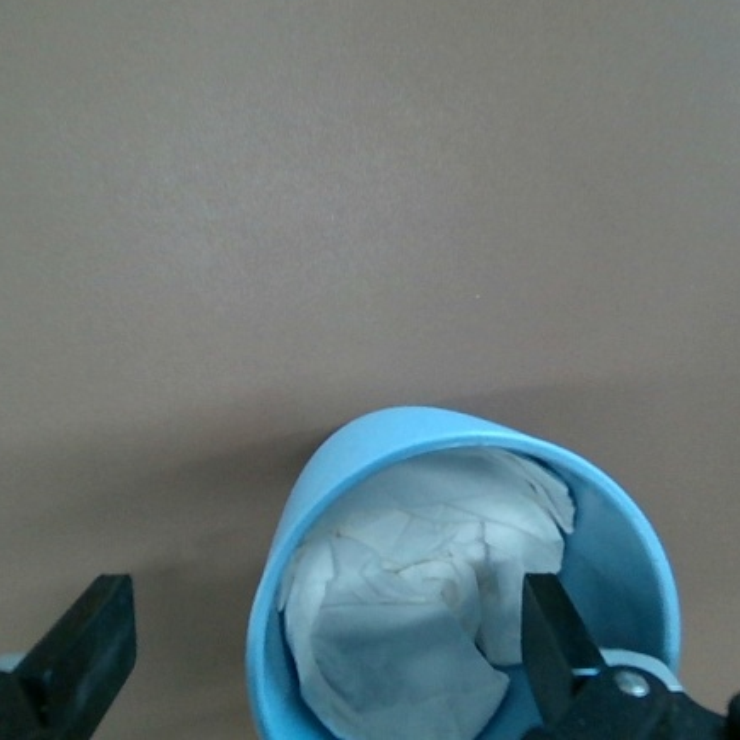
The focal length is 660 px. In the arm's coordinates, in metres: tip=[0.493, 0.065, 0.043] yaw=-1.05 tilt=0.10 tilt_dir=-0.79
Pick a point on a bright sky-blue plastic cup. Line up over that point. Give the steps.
Bright sky-blue plastic cup: at (616, 574)
Spot straight below the gripper: (329, 588)
Gap right in the image ≈ 0.068 m
Gap up in the image ≈ 0.005 m
Image right, in the arm's axes = (cos(yaw), sin(yaw)) = (cos(-1.05), sin(-1.05)) = (0.498, -0.867)
Image up, in the arm's axes = (-sin(yaw), cos(yaw)) = (0.867, 0.498)
Move = gap right * image right + gap up * image up = 0.068 * (0.498, -0.867) + 0.005 * (0.867, 0.498) = (0.038, -0.056) m
New position = tip + move = (0.493, 0.065) + (0.038, -0.056) = (0.531, 0.009) m
Distance to move = sqrt(0.038^2 + (-0.056)^2) = 0.068 m
Lined up before moving (within 0.02 m)? 0.068 >= 0.02, so no
